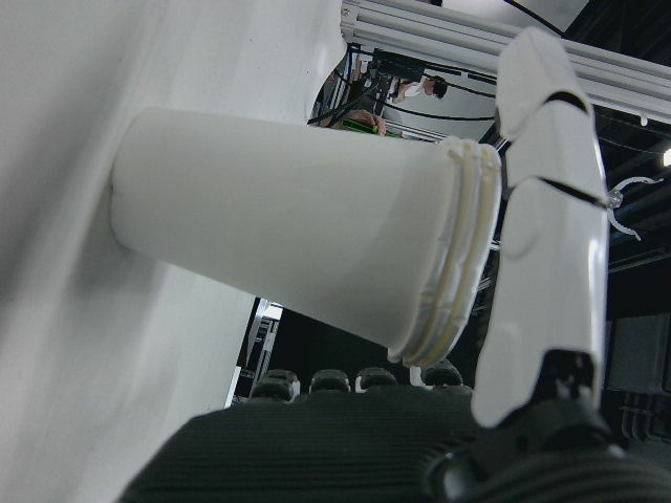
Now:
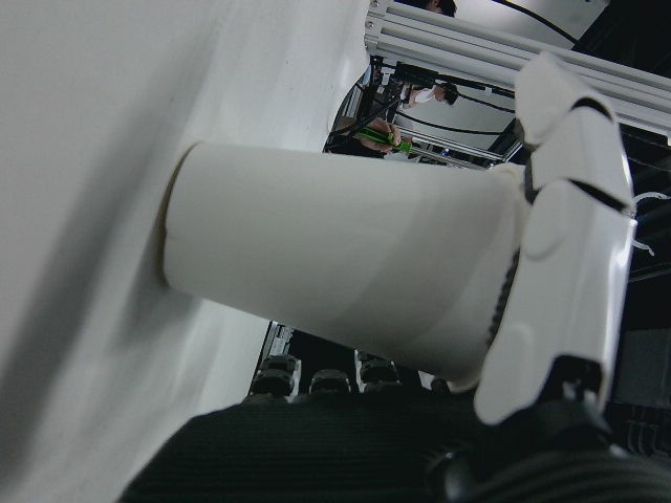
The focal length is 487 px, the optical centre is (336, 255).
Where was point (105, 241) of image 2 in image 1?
[54, 190]
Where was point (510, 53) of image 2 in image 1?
[484, 38]
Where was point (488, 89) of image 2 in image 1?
[463, 74]
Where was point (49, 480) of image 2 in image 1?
[9, 418]
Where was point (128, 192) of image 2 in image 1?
[76, 145]
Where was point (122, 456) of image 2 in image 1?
[89, 411]
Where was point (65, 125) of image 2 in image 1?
[2, 69]
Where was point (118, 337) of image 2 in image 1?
[76, 290]
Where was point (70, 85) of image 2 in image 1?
[5, 32]
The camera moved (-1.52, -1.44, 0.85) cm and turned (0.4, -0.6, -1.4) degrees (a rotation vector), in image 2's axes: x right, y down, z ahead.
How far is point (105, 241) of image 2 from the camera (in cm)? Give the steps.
Match in image 1: (54, 190)
Lens distortion: small
Without the rotation = (54, 190) rotated by (-0.4, 0.6, 1.4) degrees = (63, 187)
Shift in y = 187 − 241 = -54 px
Pixels from centre = 187 − 255 = -68 px
Depth = (focal length × move down − pixels from centre × move ahead) / shift = (487 × (-1.44) − (-68) × 0.85) / (-54) = (-701.28 − (-57.8)) / (-54) = -643.48 / (-54) = 11.9 cm
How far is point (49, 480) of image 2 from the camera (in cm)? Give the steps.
Match in image 1: (9, 418)
Lens distortion: small
Without the rotation = (9, 418) rotated by (-0.4, 0.6, 1.4) degrees = (12, 413)
Shift in y = 413 − 480 = -67 px
Pixels from centre = 413 − 255 = 158 px
Depth = (focal length × move down − pixels from centre × move ahead) / shift = (487 × (-1.44) − 158 × 0.85) / (-67) = (-701.28 − 134.3) / (-67) = -835.58 / (-67) = 12.5 cm
